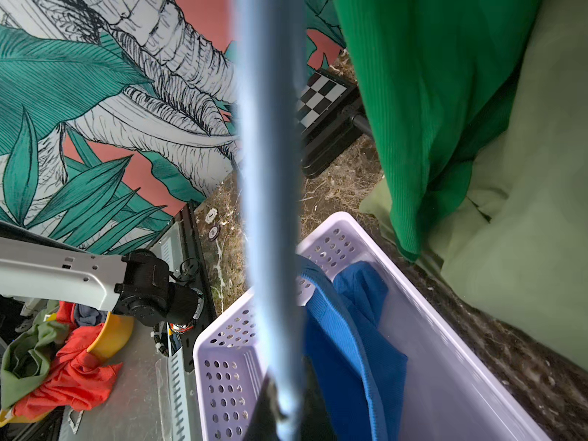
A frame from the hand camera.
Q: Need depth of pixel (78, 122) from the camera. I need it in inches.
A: 19.0 in.
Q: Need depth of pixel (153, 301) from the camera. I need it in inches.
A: 14.4 in.
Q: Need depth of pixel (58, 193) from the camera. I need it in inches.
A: 21.2 in.
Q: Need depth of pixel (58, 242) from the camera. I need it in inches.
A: 23.4 in.
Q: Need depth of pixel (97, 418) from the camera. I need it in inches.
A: 18.9 in.
